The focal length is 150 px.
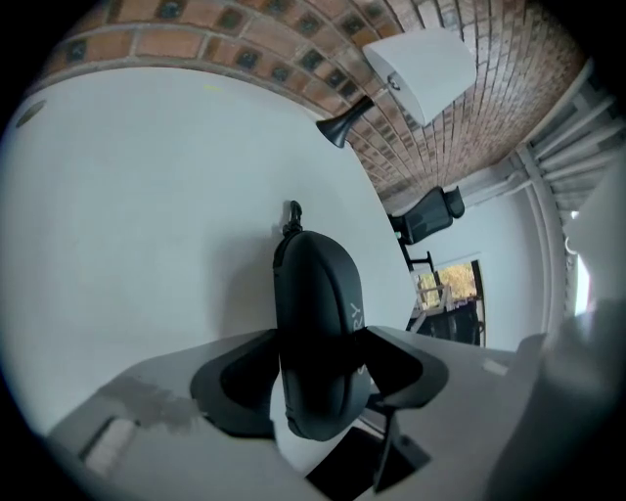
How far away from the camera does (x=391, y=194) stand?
4.337 feet

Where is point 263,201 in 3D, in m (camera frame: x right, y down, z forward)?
(-0.055, -0.054, 0.141)

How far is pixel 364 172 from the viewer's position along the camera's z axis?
1.229 feet

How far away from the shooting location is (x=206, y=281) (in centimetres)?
9.1

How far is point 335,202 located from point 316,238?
136 mm

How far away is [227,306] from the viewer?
0.096 meters

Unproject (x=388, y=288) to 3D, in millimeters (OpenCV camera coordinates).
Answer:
(140, 68, 270)

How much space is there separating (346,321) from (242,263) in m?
0.093

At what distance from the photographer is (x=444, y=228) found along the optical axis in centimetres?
114.5

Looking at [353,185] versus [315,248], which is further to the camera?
[353,185]

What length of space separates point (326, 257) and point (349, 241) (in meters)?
0.123

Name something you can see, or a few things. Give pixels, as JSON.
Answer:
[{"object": "black glasses case", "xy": [316, 322]}]

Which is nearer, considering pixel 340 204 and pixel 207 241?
pixel 207 241

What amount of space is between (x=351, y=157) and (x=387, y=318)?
397mm

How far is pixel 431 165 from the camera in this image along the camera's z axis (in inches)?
35.30

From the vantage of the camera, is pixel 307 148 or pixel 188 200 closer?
pixel 188 200

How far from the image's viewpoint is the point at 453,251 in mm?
1875

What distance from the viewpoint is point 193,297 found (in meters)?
0.082
